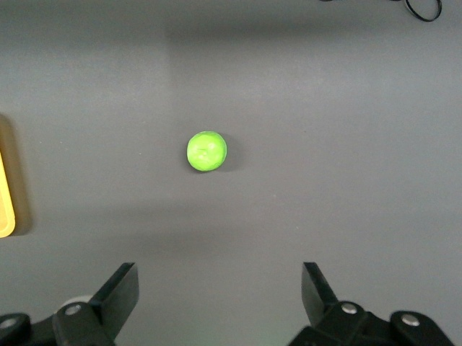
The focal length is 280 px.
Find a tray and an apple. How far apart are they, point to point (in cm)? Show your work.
Tray: at (6, 205), depth ≈ 57.2 cm
Apple: at (207, 150), depth ≈ 50.2 cm
Gap in the image plane ≈ 43.6 cm
Depth gap = 57.2 - 50.2 = 7.0 cm
Distance = √(gap in the image plane² + depth gap²) = √(43.6² + 7.0²) = 44.2 cm
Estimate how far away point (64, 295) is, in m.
0.635
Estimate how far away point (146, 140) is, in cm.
57.0
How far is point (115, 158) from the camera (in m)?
0.577
